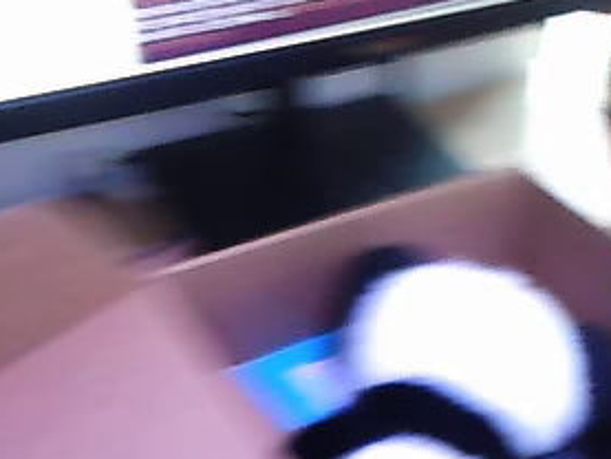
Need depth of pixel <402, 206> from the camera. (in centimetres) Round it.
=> ~47 centimetres
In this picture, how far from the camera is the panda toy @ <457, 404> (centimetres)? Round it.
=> ~36 centimetres
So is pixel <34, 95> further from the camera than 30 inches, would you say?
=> No
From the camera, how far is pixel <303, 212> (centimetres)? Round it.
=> ~57 centimetres
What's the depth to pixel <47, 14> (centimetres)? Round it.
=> ~42 centimetres
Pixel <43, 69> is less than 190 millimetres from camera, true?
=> No
